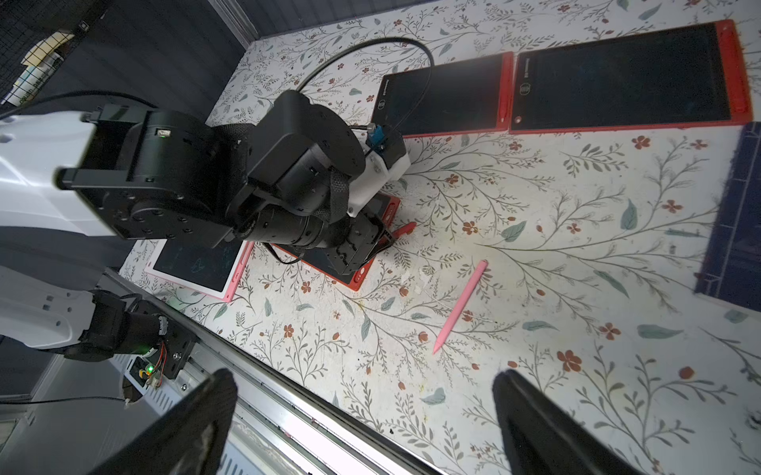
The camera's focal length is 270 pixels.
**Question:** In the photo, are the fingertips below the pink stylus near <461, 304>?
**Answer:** yes

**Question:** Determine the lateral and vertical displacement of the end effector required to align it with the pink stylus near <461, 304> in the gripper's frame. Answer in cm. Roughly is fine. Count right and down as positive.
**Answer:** 11, 12

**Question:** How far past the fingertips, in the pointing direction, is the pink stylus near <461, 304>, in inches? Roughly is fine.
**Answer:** 7

